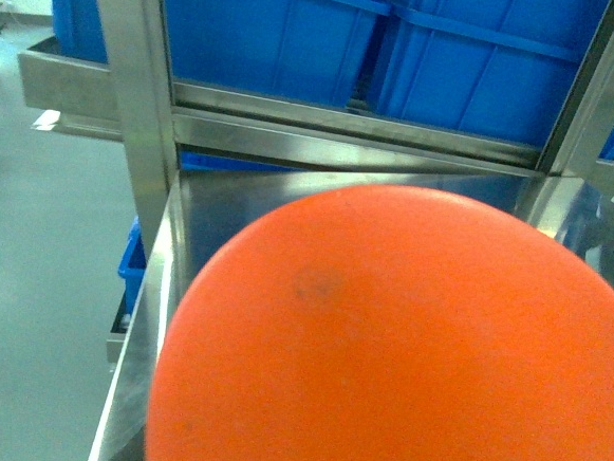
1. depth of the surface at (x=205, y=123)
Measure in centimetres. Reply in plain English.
Seen from the camera, the surface at (x=205, y=123) lies at a depth of 57.2 cm.
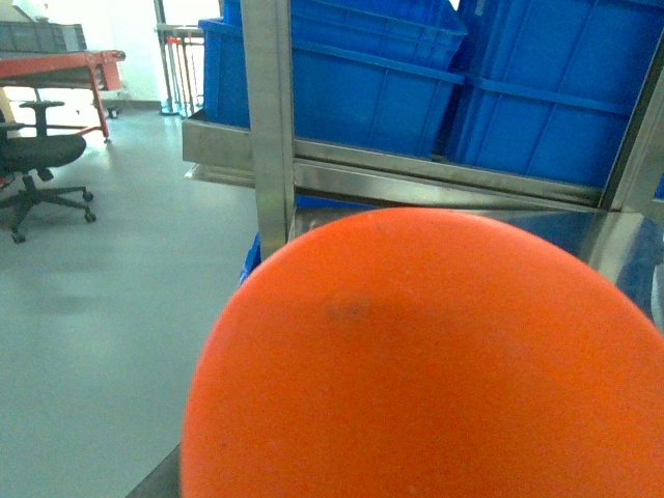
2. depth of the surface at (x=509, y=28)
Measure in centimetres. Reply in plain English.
Seen from the camera, the surface at (x=509, y=28) lies at a depth of 67.1 cm.
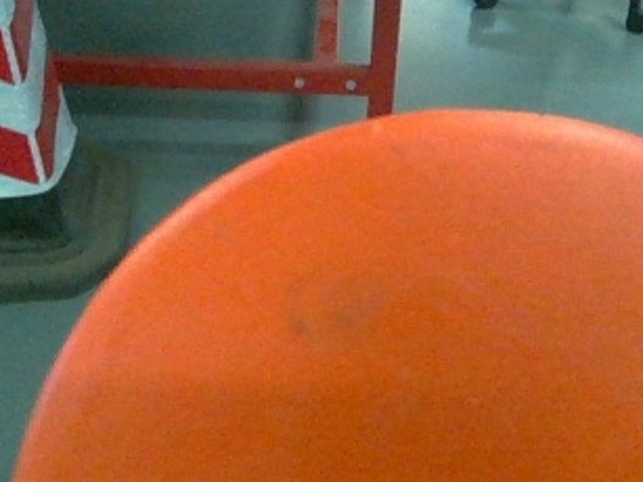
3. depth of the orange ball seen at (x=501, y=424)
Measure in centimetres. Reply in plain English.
Seen from the camera, the orange ball seen at (x=501, y=424) lies at a depth of 6.9 cm.
